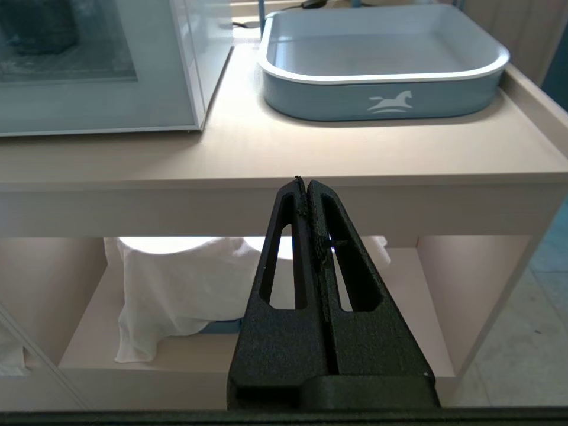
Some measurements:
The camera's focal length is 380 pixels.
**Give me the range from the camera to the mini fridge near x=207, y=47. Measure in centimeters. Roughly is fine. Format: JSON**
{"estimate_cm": 55}

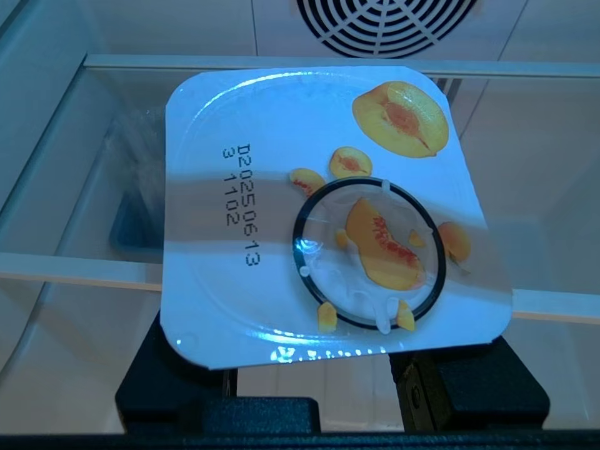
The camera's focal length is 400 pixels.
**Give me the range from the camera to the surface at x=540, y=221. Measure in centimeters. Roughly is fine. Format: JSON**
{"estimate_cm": 30}

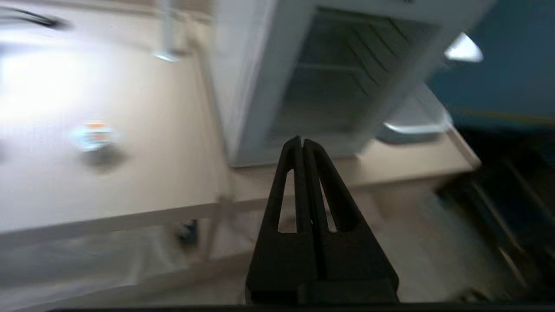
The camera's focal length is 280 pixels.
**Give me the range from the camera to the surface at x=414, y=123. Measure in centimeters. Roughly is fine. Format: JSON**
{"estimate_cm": 84}

